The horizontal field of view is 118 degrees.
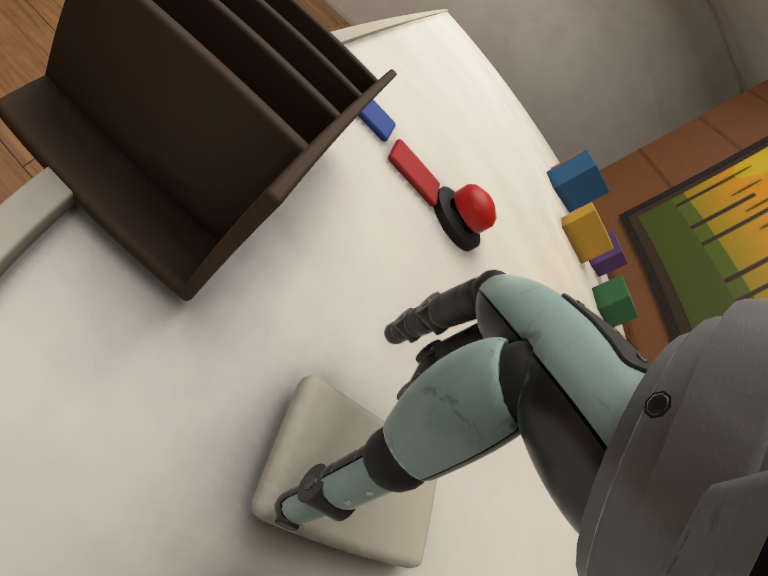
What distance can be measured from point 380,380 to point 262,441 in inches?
3.47

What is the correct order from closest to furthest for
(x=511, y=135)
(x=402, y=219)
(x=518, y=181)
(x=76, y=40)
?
(x=76, y=40) → (x=402, y=219) → (x=518, y=181) → (x=511, y=135)

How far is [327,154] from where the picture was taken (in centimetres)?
27.4

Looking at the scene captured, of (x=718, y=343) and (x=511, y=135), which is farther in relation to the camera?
(x=511, y=135)

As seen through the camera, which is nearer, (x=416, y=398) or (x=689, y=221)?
(x=416, y=398)

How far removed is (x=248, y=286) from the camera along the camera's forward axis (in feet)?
0.582

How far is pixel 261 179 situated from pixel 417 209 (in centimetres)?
23.1

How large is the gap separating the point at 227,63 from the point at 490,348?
0.156 m

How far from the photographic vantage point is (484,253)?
0.432m

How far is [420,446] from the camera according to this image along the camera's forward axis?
7.8 cm

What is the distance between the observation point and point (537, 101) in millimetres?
3375

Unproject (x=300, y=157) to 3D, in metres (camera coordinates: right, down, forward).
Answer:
(-0.027, -0.042, 0.113)

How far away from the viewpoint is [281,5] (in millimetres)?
171

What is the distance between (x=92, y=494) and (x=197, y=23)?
0.193 meters

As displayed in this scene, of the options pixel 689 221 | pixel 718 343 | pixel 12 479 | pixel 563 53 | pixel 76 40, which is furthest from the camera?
pixel 563 53

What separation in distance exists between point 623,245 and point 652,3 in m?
2.884

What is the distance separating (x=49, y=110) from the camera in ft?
0.351

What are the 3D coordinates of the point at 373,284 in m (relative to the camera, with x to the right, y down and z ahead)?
(-0.007, -0.002, 0.252)

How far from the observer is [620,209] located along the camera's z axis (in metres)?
2.057

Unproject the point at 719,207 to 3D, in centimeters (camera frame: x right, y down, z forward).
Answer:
(181.7, -43.6, 141.5)

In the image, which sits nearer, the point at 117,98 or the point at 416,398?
the point at 416,398

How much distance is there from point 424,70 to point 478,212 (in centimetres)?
43.1

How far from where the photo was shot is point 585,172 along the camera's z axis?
1233 mm
